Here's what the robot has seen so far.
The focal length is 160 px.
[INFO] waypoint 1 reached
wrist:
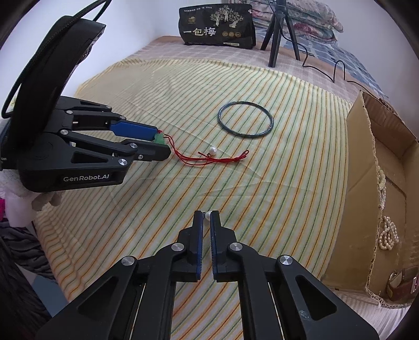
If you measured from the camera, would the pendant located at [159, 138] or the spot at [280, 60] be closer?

The pendant located at [159, 138]

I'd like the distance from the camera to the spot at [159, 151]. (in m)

Approximately 0.154 m

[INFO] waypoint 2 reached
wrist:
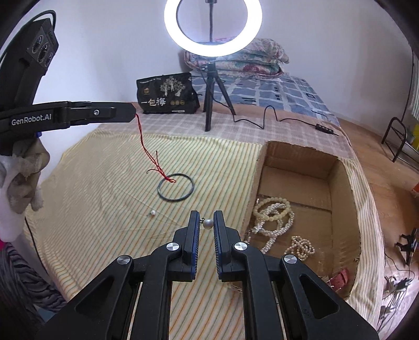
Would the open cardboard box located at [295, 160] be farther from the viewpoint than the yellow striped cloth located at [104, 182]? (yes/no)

No

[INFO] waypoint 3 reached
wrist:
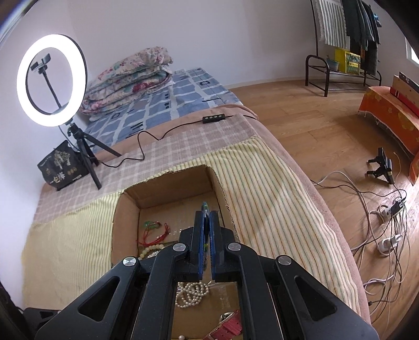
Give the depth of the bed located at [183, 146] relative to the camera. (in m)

Approximately 0.407 m

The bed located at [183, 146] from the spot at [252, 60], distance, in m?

Approximately 1.481 m

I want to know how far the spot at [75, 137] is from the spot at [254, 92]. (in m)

Approximately 1.436 m

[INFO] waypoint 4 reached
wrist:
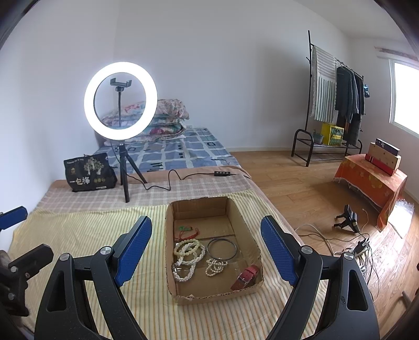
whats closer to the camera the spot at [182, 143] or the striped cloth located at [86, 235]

The striped cloth located at [86, 235]

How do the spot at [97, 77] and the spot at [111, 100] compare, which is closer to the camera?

The spot at [97, 77]

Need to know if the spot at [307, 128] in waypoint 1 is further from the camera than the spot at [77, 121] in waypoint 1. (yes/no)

Yes

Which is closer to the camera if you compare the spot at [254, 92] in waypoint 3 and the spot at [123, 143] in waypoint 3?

The spot at [123, 143] in waypoint 3

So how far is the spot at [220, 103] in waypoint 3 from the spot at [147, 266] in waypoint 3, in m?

Approximately 0.601 m

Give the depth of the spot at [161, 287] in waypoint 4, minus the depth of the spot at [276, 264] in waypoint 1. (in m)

0.192 m

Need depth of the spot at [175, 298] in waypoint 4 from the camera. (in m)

Approximately 0.202 m

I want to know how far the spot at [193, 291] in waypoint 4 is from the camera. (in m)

Approximately 0.249 m

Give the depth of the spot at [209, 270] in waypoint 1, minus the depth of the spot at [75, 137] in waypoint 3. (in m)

-0.217 m

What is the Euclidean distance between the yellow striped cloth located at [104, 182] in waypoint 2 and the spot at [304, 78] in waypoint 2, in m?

Approximately 1.708 m

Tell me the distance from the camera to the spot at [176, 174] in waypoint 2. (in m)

Approximately 0.327 m

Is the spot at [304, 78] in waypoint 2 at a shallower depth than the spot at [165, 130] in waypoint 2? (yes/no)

No

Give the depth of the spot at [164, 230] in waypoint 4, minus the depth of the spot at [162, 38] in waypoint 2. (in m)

-0.341 m

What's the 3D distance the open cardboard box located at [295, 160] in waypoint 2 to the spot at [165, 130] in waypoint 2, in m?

Approximately 0.360 m

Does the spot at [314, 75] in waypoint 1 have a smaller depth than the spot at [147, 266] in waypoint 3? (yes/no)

No

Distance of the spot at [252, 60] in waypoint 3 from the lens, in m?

Approximately 1.281 m

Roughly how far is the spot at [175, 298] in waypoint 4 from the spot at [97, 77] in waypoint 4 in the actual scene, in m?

Approximately 0.594 m

